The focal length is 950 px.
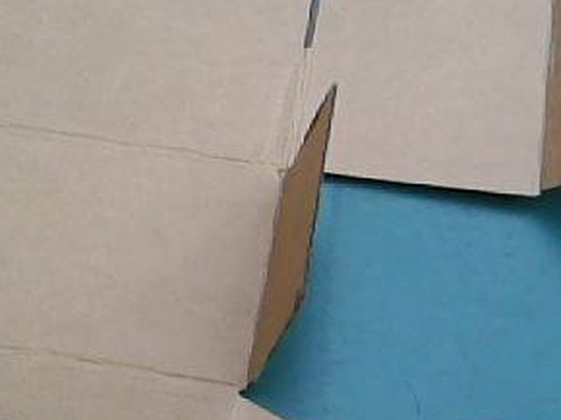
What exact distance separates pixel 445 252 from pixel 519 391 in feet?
0.204

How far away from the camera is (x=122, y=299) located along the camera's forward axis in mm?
382

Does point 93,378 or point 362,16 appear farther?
point 362,16

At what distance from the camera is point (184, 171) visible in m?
0.408

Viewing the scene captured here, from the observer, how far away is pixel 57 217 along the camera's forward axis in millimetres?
397

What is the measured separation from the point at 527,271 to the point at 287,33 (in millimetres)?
150

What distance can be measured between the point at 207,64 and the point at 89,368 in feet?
0.485

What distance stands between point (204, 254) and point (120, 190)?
0.047m

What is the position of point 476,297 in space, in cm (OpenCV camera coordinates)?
(7.8, 3.5, 38.5)

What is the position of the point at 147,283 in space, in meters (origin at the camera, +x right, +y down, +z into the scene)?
(-0.054, 0.030, 0.385)

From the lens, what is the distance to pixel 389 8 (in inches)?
17.49

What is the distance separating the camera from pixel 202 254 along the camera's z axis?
15.39 inches

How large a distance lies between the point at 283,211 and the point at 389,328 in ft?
0.206

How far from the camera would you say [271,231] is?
396mm

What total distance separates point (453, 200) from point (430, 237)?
2.0 centimetres

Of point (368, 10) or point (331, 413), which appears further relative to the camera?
point (368, 10)

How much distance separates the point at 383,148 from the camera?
0.412 meters

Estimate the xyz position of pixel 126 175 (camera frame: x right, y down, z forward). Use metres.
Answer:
(-0.066, -0.015, 0.406)

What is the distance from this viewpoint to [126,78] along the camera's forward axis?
427 millimetres

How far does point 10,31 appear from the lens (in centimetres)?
43.8
